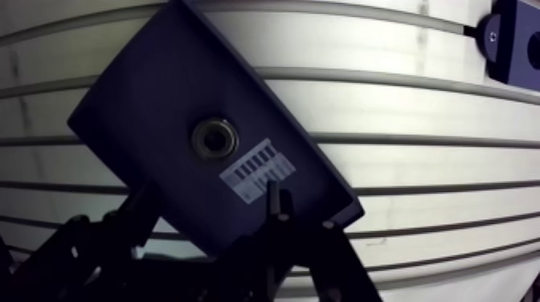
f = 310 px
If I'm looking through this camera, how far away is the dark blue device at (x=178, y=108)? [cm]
Approx. 22.1 cm

